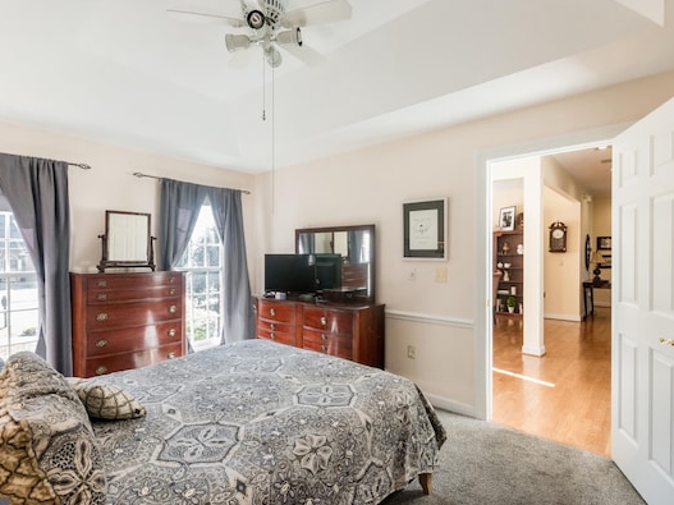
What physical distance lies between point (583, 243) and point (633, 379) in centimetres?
632

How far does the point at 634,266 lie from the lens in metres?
2.16

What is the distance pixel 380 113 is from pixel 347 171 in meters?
1.15

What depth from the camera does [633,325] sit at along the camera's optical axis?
7.16 feet

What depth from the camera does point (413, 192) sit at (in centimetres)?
346

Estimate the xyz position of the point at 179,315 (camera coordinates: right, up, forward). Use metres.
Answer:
(-1.67, -0.66, 3.72)

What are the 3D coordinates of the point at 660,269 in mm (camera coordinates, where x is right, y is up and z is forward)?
(1711, -88, 1915)

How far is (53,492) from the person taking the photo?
872 millimetres

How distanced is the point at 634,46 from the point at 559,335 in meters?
5.09

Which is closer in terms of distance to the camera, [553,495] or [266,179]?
[553,495]

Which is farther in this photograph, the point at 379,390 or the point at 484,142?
the point at 484,142

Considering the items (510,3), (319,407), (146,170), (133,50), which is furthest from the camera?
(146,170)

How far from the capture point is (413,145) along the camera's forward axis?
11.3 ft

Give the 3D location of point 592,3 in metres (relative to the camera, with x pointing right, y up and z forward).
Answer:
(1.31, 1.28, 1.86)

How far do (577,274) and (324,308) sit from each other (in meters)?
6.00

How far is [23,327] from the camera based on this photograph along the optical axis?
318cm

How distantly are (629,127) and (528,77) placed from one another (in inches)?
28.0

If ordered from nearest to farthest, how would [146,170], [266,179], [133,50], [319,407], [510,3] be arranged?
[319,407]
[510,3]
[133,50]
[146,170]
[266,179]

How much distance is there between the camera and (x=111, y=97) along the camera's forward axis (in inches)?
118

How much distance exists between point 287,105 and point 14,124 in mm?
2410

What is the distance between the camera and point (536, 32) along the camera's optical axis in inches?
81.7

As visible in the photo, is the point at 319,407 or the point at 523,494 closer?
the point at 319,407

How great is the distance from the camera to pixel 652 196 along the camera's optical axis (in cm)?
198
